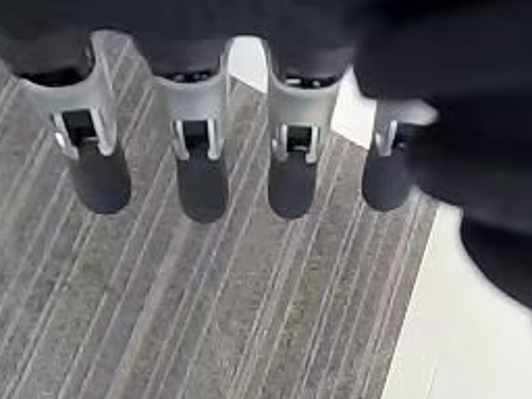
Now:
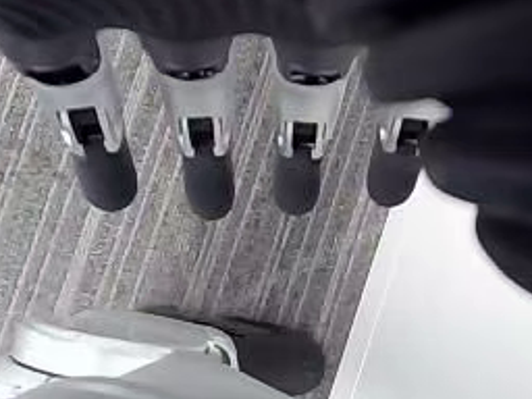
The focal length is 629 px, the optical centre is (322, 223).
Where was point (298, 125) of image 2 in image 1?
on the gripper
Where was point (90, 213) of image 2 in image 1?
[136, 326]
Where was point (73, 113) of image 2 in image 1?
on the gripper
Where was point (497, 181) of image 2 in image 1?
on the gripper
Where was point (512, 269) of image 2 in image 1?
on the gripper
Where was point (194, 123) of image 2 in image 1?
on the gripper
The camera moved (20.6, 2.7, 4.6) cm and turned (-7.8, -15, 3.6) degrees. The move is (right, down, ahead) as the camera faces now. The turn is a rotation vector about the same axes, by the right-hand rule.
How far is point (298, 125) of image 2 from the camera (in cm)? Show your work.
Match in image 1: it moves with the camera, so can't triangulate
Depth by eye ≈ 16.9 cm
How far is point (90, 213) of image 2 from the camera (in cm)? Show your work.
Match in image 1: (136, 326)
Lens distortion: small
Corrected for the turn = (136, 326) rotated by (7.8, 15, -3.6) degrees = (311, 243)
Shift in x = 311 − 90 = 221 px
Pixels from centre = 311 − 322 = -11 px
Depth = (focal length × move right − pixels from centre × move ahead) / shift = (629 × 20.6 − (-11) × 4.6) / 221 = (12957.4 − (-50.6)) / 221 = 13008 / 221 = 58.9 cm
